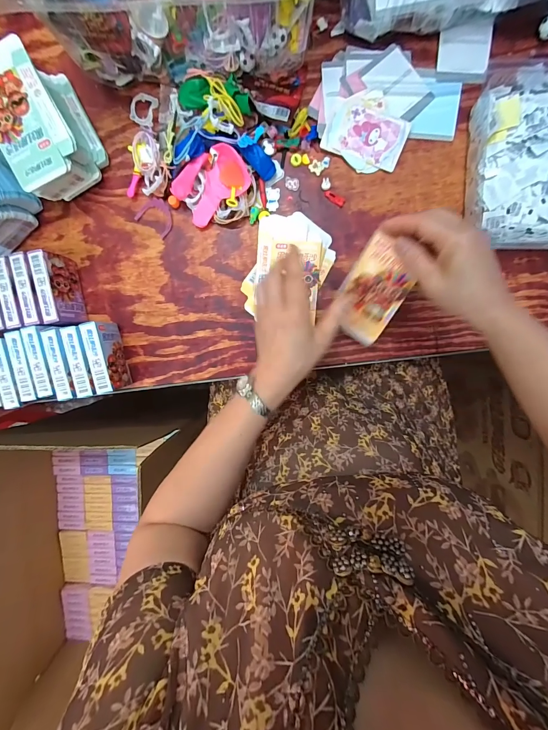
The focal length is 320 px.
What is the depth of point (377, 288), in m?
0.383
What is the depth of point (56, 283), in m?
0.429
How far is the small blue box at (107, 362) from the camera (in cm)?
44.3
